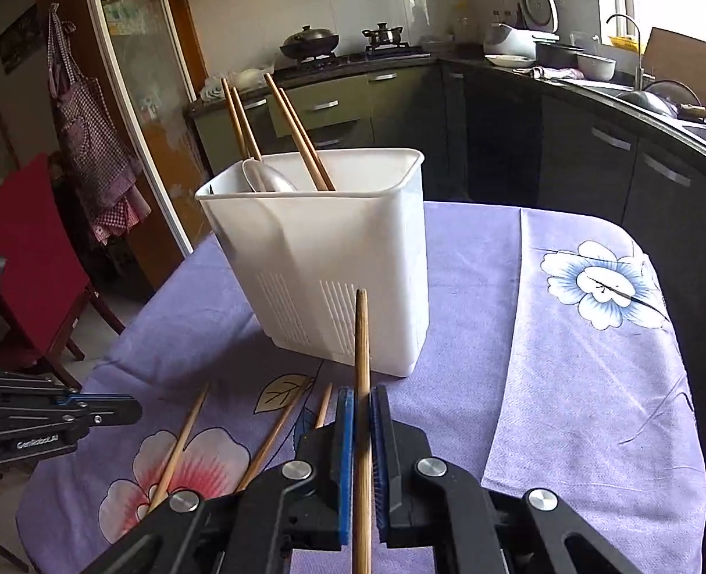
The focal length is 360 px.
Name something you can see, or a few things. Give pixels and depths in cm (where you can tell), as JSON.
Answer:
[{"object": "wooden chopstick", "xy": [362, 373], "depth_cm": 13.2}, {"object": "white plastic utensil holder", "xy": [336, 268], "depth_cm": 20.9}, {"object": "metal spoon", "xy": [269, 178], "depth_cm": 20.8}, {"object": "red-covered chair", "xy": [28, 262]}, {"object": "purple floral tablecloth", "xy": [592, 396], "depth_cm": 21.7}]

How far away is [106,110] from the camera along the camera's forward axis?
3.155 ft

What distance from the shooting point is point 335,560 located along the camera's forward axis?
0.170 m

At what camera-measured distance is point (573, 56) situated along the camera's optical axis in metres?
0.887

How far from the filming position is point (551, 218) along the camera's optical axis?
39.8 centimetres

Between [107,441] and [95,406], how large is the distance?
138 mm

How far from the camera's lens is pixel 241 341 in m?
0.331

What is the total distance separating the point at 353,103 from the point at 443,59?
50.3 centimetres

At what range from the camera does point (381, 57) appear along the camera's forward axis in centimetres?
157.7

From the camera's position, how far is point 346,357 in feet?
0.911

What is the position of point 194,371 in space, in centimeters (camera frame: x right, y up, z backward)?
(-15.1, -7.8, -31.1)

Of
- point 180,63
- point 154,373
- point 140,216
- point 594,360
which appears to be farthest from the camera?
point 180,63

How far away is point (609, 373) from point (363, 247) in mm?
221

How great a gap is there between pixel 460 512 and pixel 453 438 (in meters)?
0.181

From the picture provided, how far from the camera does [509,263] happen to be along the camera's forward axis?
1.136ft

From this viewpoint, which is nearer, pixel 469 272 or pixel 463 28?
pixel 469 272

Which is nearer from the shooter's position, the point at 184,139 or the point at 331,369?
the point at 331,369

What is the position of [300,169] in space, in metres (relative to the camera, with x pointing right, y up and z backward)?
(-0.036, 0.082, -0.238)
